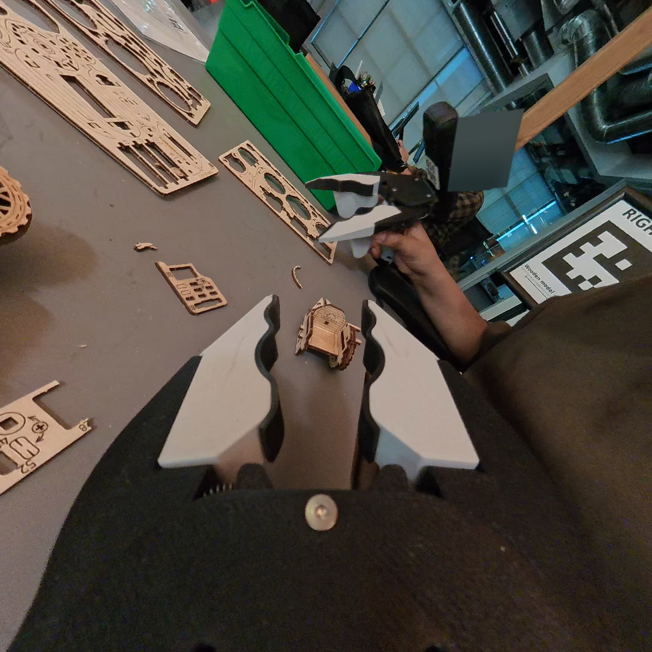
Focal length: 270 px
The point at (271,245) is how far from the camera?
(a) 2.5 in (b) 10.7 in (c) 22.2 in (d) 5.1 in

b

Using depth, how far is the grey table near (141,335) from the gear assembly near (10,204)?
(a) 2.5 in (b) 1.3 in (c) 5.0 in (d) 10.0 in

a

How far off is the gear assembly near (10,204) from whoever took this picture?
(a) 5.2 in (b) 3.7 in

b

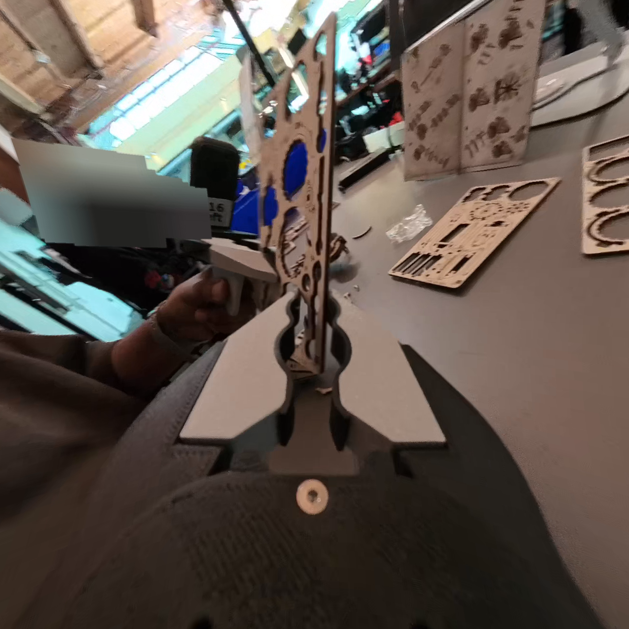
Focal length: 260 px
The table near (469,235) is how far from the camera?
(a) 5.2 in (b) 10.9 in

b

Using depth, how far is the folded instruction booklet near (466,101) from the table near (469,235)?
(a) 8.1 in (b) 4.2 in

a

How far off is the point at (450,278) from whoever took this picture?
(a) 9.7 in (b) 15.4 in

a

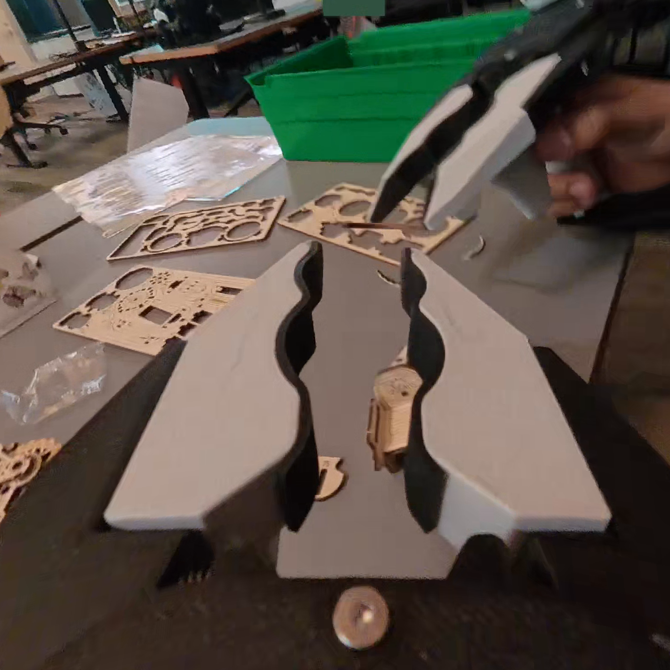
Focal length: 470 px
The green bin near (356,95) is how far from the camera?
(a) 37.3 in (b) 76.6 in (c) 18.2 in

c

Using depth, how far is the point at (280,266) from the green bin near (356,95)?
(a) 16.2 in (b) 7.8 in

a

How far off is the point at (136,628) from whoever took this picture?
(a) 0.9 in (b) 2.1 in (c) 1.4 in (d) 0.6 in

b

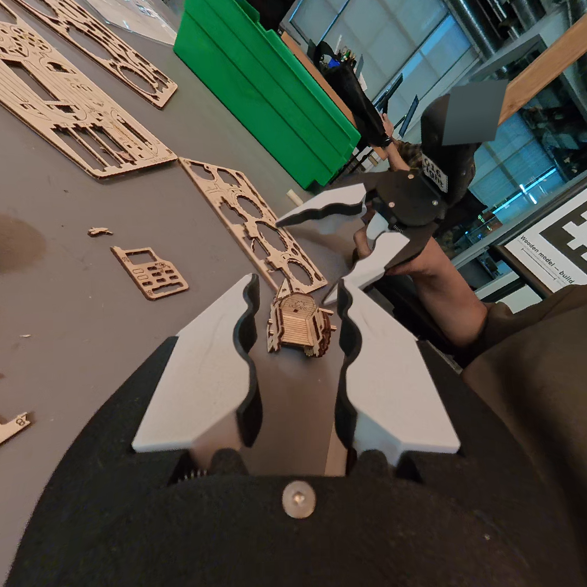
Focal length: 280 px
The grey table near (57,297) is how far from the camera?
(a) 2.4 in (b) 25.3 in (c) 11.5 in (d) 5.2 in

d

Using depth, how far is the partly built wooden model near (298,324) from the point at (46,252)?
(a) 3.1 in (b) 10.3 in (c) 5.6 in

c

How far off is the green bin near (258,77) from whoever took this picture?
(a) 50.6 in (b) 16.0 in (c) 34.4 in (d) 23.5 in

b

